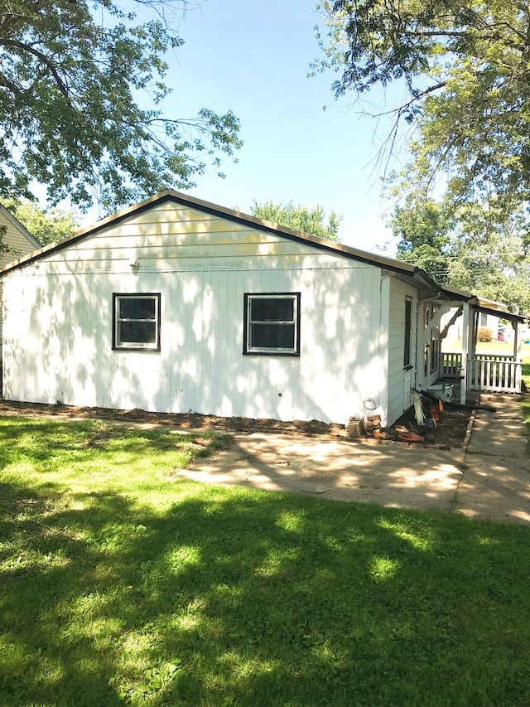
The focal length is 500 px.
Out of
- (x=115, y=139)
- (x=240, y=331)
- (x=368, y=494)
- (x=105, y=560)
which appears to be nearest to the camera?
(x=105, y=560)

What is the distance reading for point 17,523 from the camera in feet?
14.1

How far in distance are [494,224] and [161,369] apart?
47.7ft

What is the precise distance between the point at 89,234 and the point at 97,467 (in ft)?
19.4

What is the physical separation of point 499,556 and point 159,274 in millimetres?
7836

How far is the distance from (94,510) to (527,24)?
12.9 m

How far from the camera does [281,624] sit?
2959 mm

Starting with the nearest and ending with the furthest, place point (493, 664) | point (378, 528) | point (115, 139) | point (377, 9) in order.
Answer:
point (493, 664) → point (378, 528) → point (377, 9) → point (115, 139)

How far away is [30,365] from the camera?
11.1m

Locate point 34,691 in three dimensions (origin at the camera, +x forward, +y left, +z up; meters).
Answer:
(2.40, 1.10, -1.61)

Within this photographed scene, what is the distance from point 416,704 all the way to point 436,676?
25 cm

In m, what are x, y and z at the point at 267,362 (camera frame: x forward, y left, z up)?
(9.20, -0.05, -0.17)

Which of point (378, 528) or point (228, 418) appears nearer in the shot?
point (378, 528)

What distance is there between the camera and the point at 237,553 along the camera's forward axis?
3.85 metres

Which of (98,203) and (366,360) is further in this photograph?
(98,203)

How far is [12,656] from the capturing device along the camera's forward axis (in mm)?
2623

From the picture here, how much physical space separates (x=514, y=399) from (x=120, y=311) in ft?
35.3

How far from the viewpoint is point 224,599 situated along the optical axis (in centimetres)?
321

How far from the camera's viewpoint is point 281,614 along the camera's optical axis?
10.00 feet

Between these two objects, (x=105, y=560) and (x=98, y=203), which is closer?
(x=105, y=560)

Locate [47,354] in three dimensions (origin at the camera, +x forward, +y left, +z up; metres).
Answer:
(10.88, 4.70, -0.02)

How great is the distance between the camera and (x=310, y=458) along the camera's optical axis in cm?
691

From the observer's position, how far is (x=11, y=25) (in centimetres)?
1143
